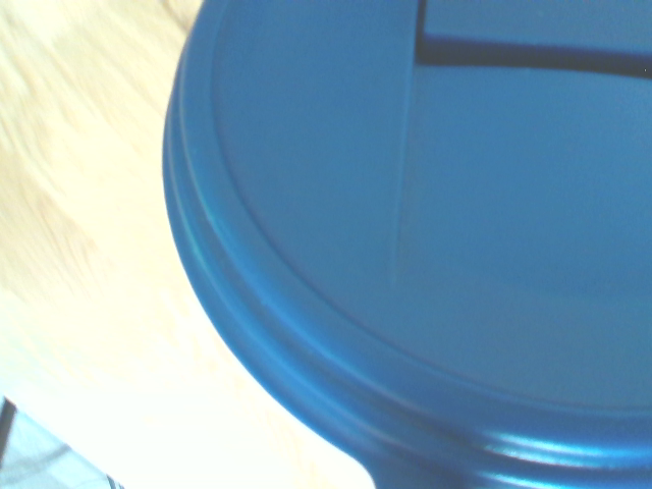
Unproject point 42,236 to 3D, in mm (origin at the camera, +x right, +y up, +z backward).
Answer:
(-137, 1, -299)

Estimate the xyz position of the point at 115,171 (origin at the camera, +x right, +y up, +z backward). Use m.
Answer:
(-0.100, 0.032, -0.294)

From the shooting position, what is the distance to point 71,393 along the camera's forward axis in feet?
1.132

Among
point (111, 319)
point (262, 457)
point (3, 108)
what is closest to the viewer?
point (3, 108)

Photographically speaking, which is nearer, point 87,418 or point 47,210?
point 47,210

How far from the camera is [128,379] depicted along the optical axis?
346mm

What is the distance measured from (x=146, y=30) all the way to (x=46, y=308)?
14.8 centimetres

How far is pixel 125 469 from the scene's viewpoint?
1.249ft

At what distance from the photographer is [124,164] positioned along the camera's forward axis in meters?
0.294

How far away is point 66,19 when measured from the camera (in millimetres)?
264

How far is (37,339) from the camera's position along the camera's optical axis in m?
0.324

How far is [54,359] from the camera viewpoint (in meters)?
0.332

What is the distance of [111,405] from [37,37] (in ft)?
0.662

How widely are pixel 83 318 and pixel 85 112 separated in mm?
108

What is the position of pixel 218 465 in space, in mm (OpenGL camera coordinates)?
(-68, -142, -391)

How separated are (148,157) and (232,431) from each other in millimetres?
180

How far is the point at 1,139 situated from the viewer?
0.276 meters

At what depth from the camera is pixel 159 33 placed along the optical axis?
275 millimetres

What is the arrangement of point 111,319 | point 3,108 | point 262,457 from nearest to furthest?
1. point 3,108
2. point 111,319
3. point 262,457

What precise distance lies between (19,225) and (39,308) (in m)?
0.046

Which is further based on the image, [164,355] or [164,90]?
[164,355]

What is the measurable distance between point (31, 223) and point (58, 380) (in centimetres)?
9.6

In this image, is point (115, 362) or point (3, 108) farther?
point (115, 362)
